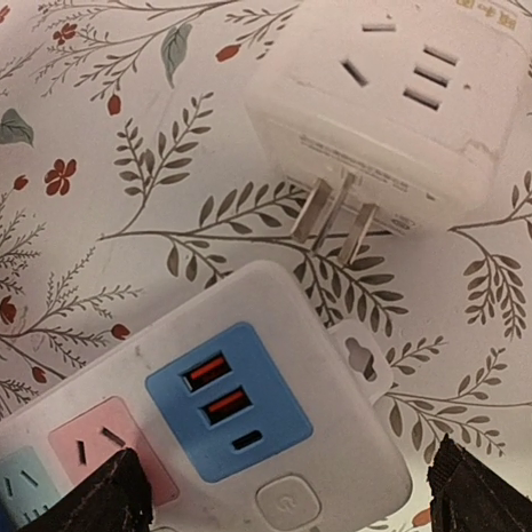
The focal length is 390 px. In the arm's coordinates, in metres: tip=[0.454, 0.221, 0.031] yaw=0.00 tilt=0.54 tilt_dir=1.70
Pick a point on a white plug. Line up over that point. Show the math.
White plug: pixel (381, 102)
Going straight down, the gripper lands at: (288, 471)
Error right in the image ≈ 0.023 m
Error up in the image ≈ 0.083 m
Image right, in the arm's axes = (cos(yaw), sin(yaw)) = (cos(0.00), sin(0.00)) = (1.000, 0.000)
Image up, in the arm's axes = (-sin(yaw), cos(yaw)) = (0.000, 1.000)
Move = error right × image right + error up × image up = 0.023 × (1.000, 0.000) + 0.083 × (0.000, 1.000) = (0.023, 0.083) m
Target = tip + move = (0.454, 0.221) + (0.023, 0.083) = (0.477, 0.304) m
Distance to move = √(0.023² + 0.083²) = 0.086 m
Lined up before moving (within 0.02 m)? 0.086 ≥ 0.02, so no
